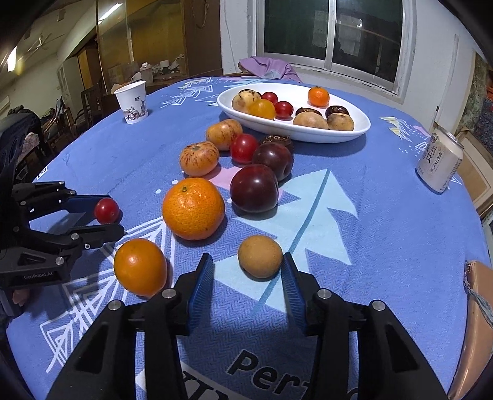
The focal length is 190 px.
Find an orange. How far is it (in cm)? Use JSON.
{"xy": [194, 207], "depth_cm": 12.1}
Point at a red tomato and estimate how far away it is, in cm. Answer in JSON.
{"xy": [243, 146], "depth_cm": 18.7}
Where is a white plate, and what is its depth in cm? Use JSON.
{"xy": [293, 93], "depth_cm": 34.8}
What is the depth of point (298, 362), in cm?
8.4
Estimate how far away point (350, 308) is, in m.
0.064
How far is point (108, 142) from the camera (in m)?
0.269
